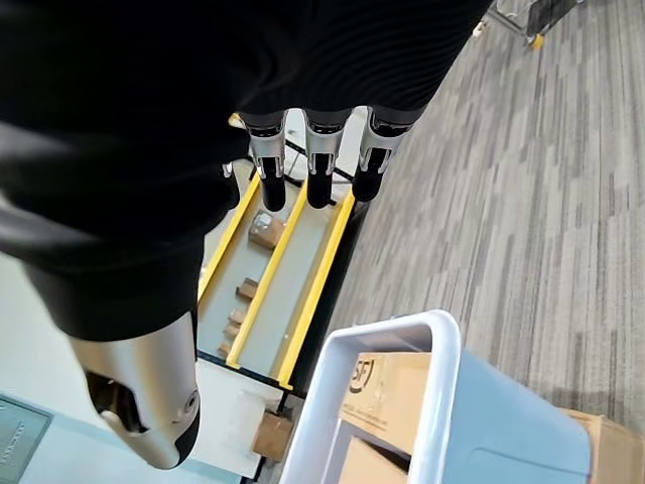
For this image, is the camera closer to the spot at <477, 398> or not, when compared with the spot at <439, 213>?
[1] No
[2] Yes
2
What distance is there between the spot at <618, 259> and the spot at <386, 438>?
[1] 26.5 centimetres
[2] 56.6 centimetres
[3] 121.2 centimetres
2
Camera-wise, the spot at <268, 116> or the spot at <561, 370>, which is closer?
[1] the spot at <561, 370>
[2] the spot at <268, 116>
2
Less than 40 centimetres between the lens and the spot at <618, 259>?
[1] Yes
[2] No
2
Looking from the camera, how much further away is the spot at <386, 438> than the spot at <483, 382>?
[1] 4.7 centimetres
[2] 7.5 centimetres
2
